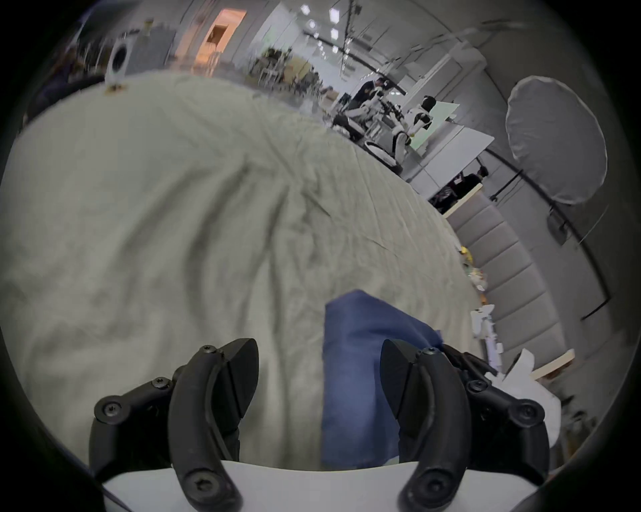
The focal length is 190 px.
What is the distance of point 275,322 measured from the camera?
14.9 centimetres

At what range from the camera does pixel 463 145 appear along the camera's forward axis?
7.020ft

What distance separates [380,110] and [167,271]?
387.1cm

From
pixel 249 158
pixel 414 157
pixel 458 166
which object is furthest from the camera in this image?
pixel 414 157

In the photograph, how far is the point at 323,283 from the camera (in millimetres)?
205

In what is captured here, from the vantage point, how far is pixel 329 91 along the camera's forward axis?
4.793m

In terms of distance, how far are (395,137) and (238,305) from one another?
3140mm

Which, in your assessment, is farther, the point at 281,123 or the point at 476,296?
the point at 476,296

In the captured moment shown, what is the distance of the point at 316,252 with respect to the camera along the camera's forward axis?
0.227 meters

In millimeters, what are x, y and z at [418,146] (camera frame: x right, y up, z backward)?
(1893, 2136, -2971)

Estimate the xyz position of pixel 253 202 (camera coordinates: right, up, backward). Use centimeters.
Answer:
(-8.0, 6.5, -21.2)

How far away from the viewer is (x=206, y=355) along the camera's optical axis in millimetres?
67

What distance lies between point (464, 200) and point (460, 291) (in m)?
0.909

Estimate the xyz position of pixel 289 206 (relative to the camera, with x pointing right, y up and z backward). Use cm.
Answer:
(-4.1, 6.8, -24.6)

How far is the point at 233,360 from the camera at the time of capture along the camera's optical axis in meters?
0.076

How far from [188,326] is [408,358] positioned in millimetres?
138

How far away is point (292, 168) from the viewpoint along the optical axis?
1.031ft

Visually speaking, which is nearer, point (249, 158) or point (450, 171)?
point (249, 158)

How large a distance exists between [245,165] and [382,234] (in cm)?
27.6

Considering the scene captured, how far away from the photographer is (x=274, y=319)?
150 millimetres

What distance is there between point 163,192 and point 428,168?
3.775m

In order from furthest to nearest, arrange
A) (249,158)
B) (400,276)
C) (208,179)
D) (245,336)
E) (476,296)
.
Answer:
(476,296) > (400,276) > (249,158) > (208,179) > (245,336)
